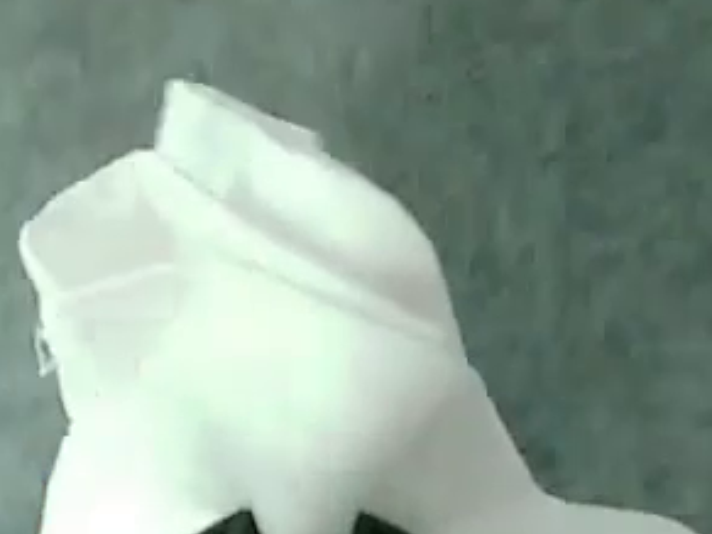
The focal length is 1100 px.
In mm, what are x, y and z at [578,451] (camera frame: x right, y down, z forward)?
(54, 44, 263)

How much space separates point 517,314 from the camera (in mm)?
273

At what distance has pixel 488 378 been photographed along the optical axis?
27.2cm

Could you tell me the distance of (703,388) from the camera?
0.26m

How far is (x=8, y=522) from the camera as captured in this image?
302mm

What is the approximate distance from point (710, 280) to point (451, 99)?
0.260 ft

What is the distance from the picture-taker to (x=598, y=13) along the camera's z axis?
28.0 cm

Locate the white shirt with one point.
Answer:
(272, 358)

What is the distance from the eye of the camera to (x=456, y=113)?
0.939 feet

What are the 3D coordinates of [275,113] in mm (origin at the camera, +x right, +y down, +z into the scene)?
(-22, -41, 300)

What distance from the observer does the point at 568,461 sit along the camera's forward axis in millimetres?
263

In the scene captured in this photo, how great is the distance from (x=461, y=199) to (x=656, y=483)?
3.34 inches

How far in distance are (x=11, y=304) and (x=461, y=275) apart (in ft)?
0.42

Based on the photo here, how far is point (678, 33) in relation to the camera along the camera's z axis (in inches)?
10.76
